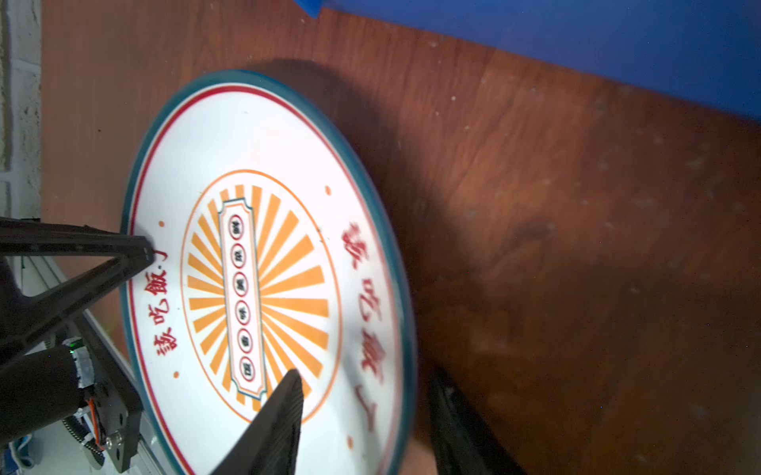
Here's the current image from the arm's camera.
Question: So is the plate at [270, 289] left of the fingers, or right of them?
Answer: That's left.

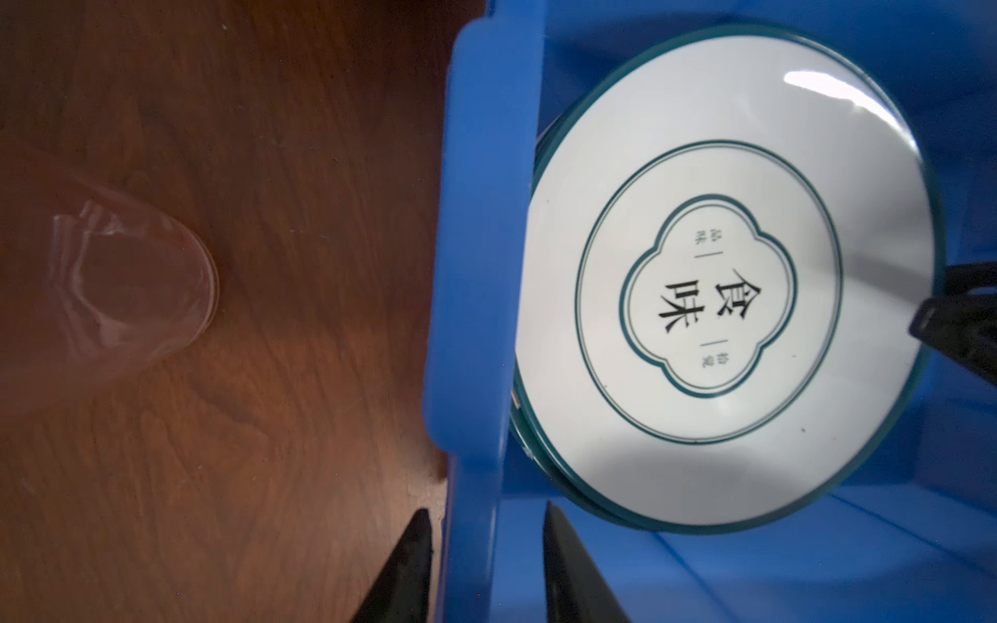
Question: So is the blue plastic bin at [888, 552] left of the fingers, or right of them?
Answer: That's right.

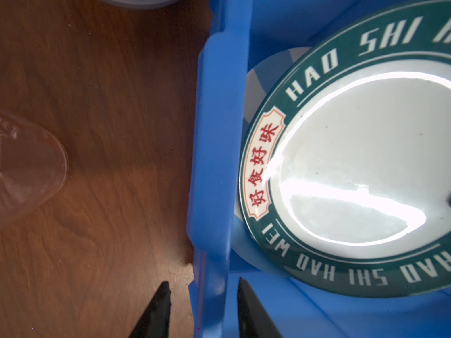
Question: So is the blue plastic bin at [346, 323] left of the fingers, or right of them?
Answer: That's right.

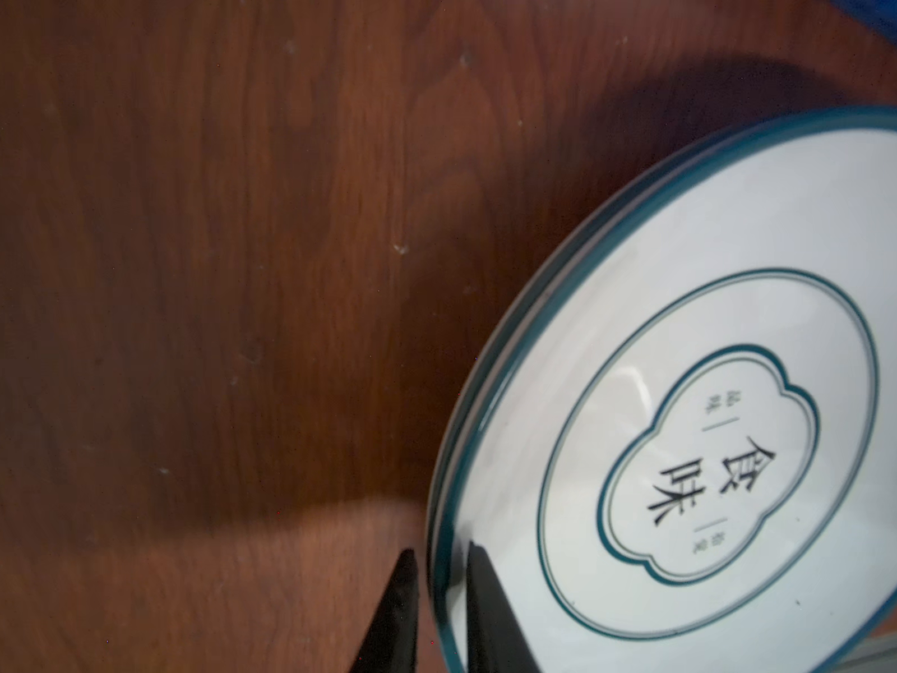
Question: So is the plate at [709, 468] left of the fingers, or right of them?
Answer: That's right.

